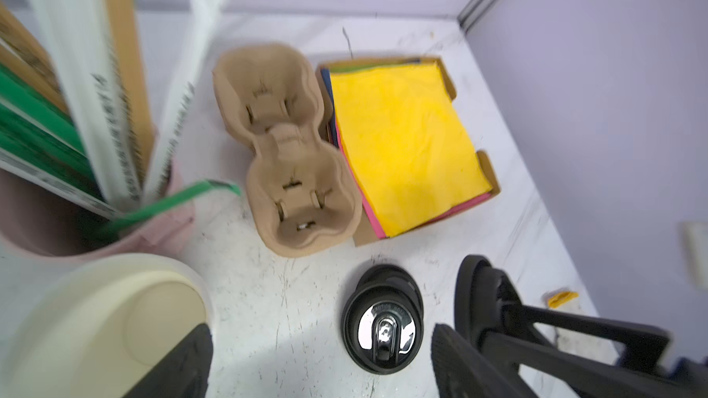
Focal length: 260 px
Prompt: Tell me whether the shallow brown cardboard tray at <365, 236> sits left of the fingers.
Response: no

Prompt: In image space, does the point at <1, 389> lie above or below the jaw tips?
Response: below

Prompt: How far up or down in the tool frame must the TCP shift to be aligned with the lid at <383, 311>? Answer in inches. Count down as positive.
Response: +5.6

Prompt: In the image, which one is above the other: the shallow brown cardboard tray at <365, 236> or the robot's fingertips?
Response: the shallow brown cardboard tray at <365, 236>

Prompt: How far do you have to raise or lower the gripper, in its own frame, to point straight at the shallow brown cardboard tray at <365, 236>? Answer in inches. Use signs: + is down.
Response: +3.4

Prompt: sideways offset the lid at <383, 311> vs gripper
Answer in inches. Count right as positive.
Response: +2.3

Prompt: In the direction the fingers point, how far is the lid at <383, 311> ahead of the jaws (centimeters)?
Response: 12.9

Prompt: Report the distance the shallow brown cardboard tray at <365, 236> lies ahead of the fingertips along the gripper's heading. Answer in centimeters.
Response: 17.6

